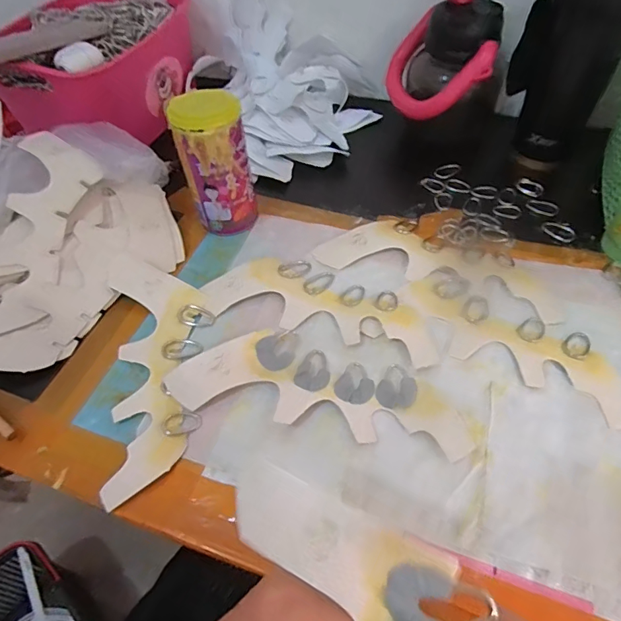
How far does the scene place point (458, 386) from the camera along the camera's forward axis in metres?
0.355

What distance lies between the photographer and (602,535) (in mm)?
292

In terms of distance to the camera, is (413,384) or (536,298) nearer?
(413,384)

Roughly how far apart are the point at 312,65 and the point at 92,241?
372mm

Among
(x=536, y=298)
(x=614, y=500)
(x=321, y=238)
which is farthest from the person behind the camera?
(x=321, y=238)

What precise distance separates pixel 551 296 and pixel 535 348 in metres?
0.063

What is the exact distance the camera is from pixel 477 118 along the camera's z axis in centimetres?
58.4

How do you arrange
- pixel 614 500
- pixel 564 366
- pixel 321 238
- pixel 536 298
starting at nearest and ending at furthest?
1. pixel 614 500
2. pixel 564 366
3. pixel 536 298
4. pixel 321 238

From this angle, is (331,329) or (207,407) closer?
(207,407)

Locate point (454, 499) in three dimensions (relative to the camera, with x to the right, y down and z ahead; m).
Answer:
(0.098, 0.129, 0.307)

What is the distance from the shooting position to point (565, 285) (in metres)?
0.412

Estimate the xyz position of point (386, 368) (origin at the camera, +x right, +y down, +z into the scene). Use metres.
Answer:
(0.062, 0.047, 0.365)

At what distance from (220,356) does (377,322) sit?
0.137 meters

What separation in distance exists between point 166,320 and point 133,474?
0.141 metres

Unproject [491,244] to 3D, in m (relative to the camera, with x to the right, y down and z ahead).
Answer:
(0.183, -0.067, 0.456)

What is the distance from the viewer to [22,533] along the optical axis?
3.284 ft

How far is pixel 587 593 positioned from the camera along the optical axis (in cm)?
27.4

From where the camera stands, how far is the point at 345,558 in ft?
0.595

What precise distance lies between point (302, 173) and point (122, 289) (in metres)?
0.258

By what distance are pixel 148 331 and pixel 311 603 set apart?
289 mm

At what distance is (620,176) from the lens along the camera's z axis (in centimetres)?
41.5

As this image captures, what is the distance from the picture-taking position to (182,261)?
1.531 ft

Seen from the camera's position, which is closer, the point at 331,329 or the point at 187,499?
the point at 187,499
